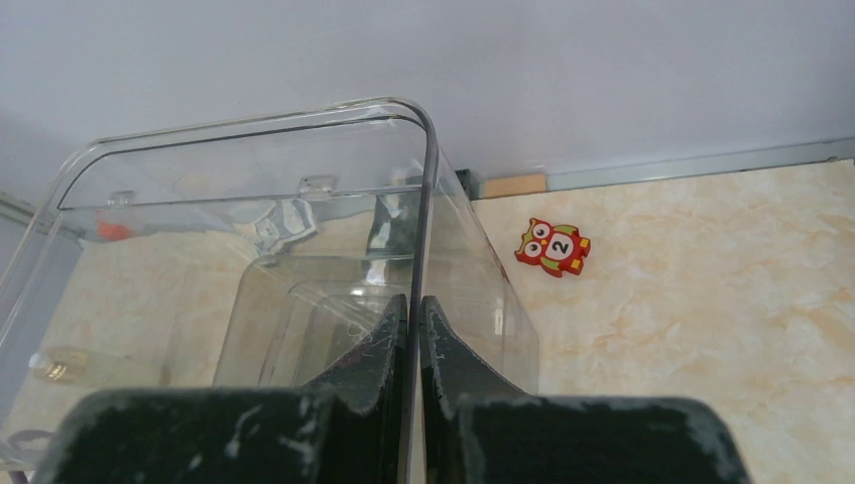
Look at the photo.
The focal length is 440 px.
TCP to the small tan bottle along tool axis: 1.1 inches
end effector lateral offset to the small tan bottle: 8.0 inches left
